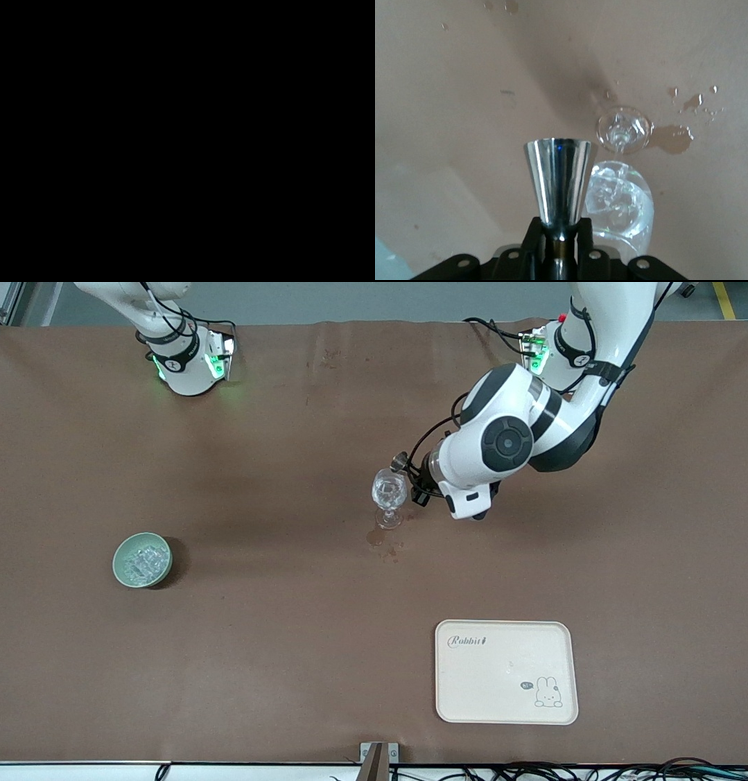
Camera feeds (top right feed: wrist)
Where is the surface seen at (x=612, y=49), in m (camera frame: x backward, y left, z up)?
(-0.316, -0.058, 0.103)

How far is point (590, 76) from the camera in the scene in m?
0.339

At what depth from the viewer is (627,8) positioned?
0.290 m

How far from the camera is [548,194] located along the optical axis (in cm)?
13.7

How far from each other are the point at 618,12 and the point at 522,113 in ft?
0.590

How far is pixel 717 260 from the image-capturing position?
17.30 inches

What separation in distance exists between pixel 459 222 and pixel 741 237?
496mm

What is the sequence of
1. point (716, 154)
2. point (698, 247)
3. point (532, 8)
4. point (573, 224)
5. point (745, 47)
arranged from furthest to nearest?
point (698, 247), point (716, 154), point (532, 8), point (745, 47), point (573, 224)

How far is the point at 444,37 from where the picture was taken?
36.4 centimetres

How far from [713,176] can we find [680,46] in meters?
0.182

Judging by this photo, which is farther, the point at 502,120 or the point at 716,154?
the point at 502,120

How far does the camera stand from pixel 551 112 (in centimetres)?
38.0

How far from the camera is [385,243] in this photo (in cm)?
67.6

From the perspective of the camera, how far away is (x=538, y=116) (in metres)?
0.388

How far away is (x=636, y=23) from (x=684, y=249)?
360 millimetres

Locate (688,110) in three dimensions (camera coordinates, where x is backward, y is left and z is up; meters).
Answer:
(-0.327, -0.152, 0.036)

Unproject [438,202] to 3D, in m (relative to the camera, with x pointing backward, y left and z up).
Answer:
(-0.546, 0.233, -0.119)

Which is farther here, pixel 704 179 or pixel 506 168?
pixel 506 168

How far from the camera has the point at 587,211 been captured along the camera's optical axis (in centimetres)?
40.0

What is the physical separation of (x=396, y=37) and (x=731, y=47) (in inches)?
16.16

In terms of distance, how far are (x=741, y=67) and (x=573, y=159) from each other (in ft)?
0.844

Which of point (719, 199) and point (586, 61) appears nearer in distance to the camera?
point (586, 61)

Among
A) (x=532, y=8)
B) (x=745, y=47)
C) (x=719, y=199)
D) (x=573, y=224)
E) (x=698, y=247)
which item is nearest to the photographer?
(x=573, y=224)
